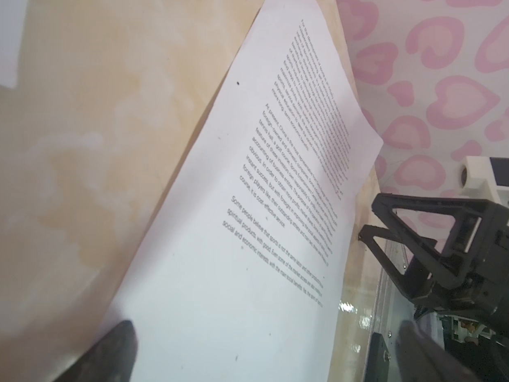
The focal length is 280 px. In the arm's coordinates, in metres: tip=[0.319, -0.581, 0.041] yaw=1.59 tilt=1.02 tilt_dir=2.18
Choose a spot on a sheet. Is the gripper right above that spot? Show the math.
Sheet: at (230, 293)
Going straight down, the gripper lands at: (188, 310)
Gap right in the image ~ 0.026 m
Gap up in the image ~ 0.000 m
Image right, in the arm's axes = (cos(yaw), sin(yaw)) = (cos(1.59), sin(1.59)) = (-0.019, 1.000)
Image up, in the arm's axes = (-sin(yaw), cos(yaw)) = (-1.000, -0.019)
Move = gap right * image right + gap up * image up = 0.026 * (-0.019, 1.000) + 0.000 * (-1.000, -0.019) = (0.000, 0.026) m
Target = tip + move = (0.319, -0.581) + (0.000, 0.026) = (0.319, -0.555) m
Length of the move = sqrt(0.000**2 + 0.026**2) = 0.026 m
Lined up (within 0.02 m)? 0.026 >= 0.02, so no
